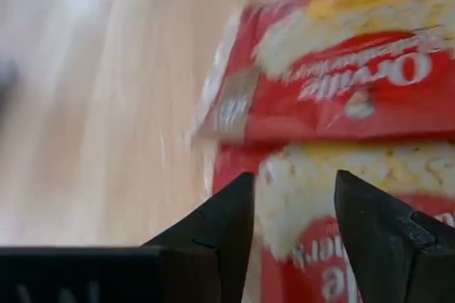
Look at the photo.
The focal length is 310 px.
To face the top red bag located at (418, 54) head-on, the hand should translate 56 mm to the right and 44 mm up.
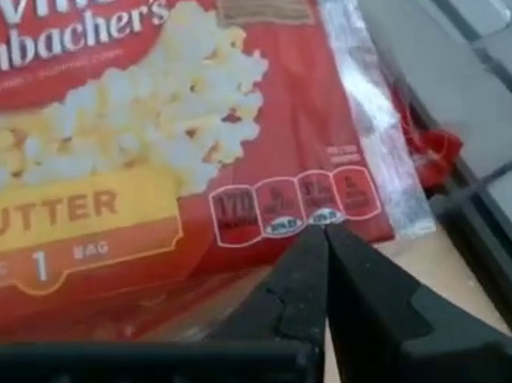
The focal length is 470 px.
To face the top popcorn bag located at (82, 136) head-on, the hand should translate 55 mm to the left and 23 mm up.
